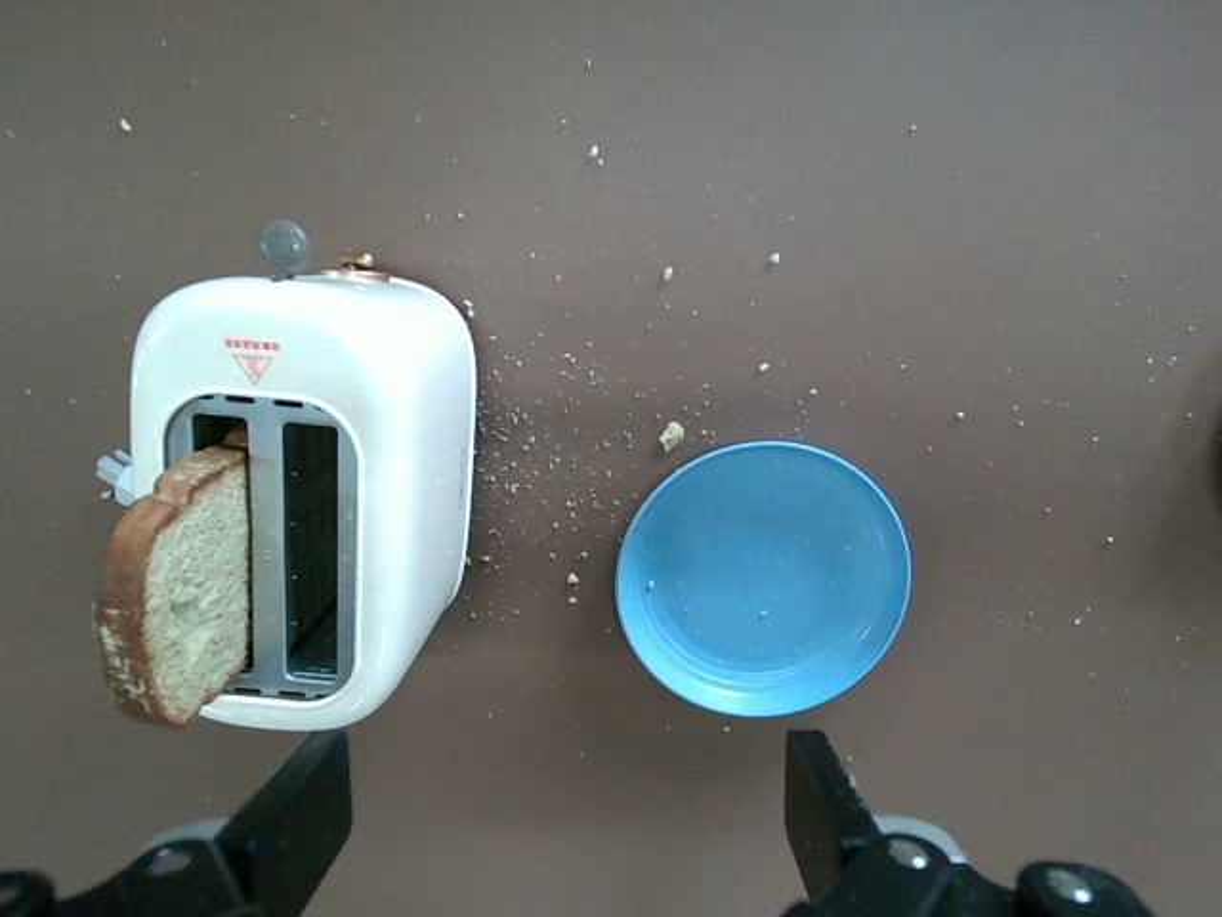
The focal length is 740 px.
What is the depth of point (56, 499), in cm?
50.3
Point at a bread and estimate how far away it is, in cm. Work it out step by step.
Location: (172, 610)
Edge pixels: (171, 467), (171, 725)
Size in the image = 725 - 467 = 258 px
Real size ≈ 10.5 cm
Distance = focal length · real size / size in the image = 740 · 10.5 / 258 = 30.1 cm
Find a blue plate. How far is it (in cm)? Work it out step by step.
Location: (766, 568)
Edge pixels: (617, 578), (909, 578)
Size in the image = 909 - 617 = 292 px
Real size ≈ 19.6 cm
Distance = focal length · real size / size in the image = 740 · 19.6 / 292 = 49.7 cm
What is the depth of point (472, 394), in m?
0.46
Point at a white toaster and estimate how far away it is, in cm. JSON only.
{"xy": [340, 371], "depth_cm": 32.2}
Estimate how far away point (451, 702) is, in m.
0.54
